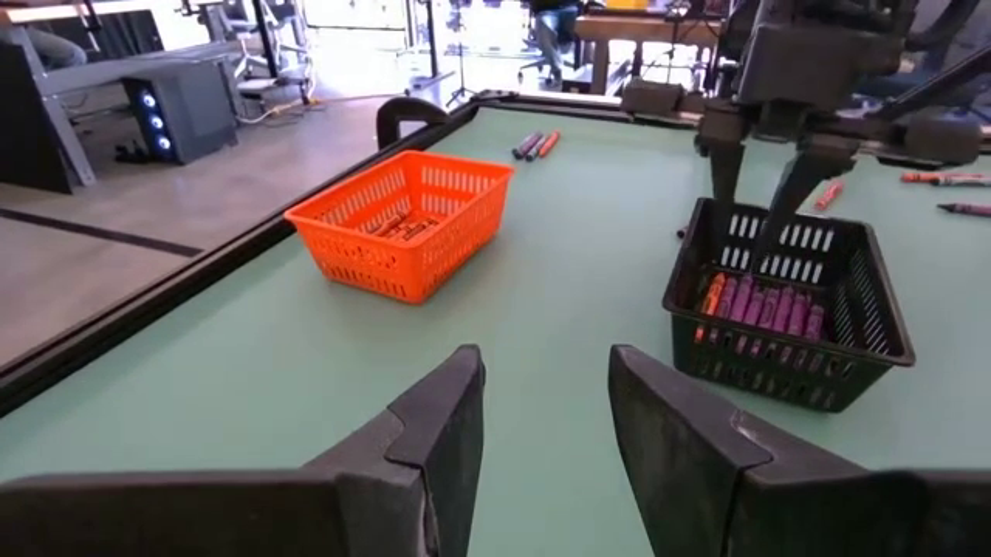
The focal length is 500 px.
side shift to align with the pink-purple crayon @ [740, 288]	Right by 16.5 cm
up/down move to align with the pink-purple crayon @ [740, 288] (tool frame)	Down by 7.4 cm
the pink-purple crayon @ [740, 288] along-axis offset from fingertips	24.6 cm
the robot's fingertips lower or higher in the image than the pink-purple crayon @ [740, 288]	Lower
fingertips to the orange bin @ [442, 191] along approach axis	37.0 cm
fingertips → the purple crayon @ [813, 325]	30.6 cm
